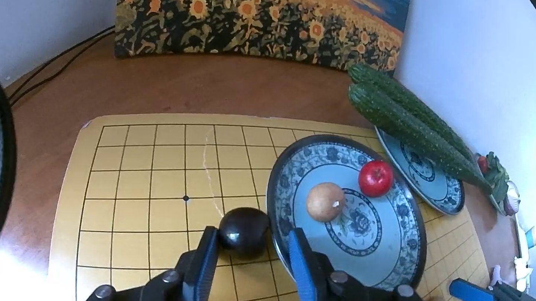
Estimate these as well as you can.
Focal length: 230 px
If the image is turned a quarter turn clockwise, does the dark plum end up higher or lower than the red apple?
higher
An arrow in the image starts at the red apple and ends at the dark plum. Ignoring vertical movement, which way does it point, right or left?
left
